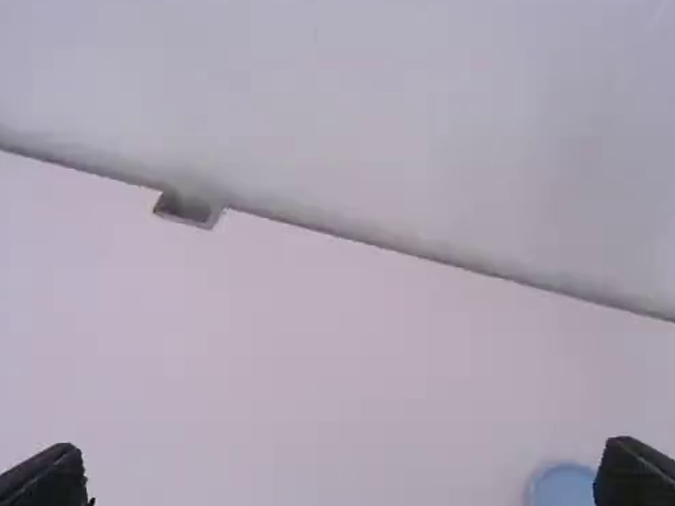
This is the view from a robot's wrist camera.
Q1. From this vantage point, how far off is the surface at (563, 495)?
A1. ~39.9 cm

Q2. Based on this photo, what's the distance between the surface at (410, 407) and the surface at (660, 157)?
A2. ~27.0 cm

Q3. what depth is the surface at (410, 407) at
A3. ~43.7 cm

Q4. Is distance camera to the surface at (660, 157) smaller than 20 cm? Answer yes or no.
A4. no

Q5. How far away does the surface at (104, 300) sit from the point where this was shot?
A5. ~47.3 cm

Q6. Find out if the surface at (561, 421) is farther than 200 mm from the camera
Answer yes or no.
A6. yes

